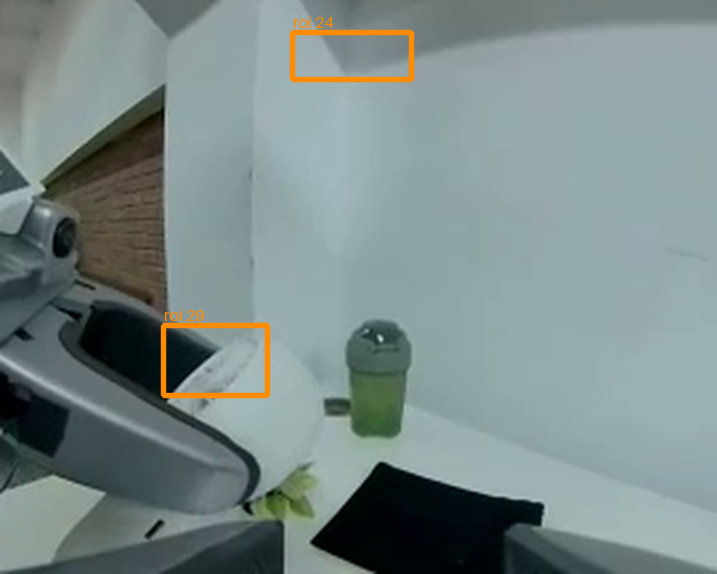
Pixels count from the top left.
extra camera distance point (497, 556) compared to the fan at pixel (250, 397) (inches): 6
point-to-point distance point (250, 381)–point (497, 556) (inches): 12
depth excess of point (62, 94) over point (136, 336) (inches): 76
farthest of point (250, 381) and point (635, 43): point (635, 43)
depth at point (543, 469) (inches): 17
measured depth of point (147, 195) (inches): 60
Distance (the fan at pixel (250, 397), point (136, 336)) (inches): 4
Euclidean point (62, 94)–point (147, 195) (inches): 56
